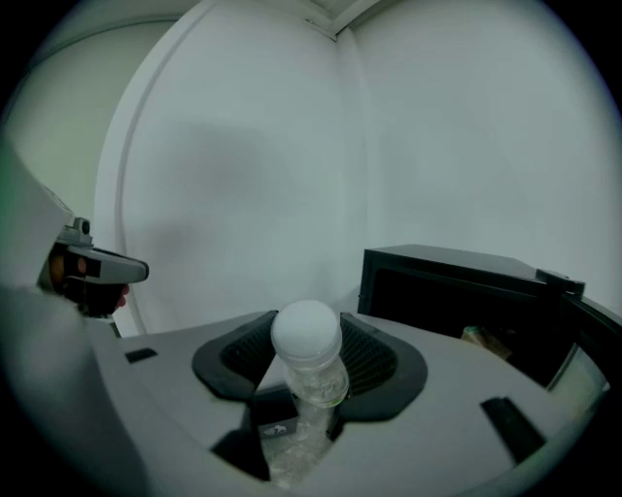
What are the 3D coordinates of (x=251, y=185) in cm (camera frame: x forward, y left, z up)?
(48.7, 21.6, 20.9)

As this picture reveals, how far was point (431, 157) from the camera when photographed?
0.413m

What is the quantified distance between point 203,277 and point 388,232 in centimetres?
74.3

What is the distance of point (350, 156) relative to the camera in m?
0.672

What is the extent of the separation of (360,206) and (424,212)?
27.7 cm

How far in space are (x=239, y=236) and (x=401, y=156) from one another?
723mm

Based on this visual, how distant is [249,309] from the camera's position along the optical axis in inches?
20.67

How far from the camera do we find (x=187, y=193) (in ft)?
1.227

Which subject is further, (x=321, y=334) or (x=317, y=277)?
(x=317, y=277)

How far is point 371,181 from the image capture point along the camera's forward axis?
603 mm

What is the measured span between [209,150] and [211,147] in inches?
0.64

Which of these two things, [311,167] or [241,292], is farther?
[311,167]

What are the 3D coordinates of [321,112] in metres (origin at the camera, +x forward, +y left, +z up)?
(0.598, -0.051, 0.674)

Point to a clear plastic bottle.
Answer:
(313, 389)

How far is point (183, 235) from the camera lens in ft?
1.257

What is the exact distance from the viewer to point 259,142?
1.559ft

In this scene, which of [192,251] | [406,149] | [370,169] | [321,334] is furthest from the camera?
[370,169]

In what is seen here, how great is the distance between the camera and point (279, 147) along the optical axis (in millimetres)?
521
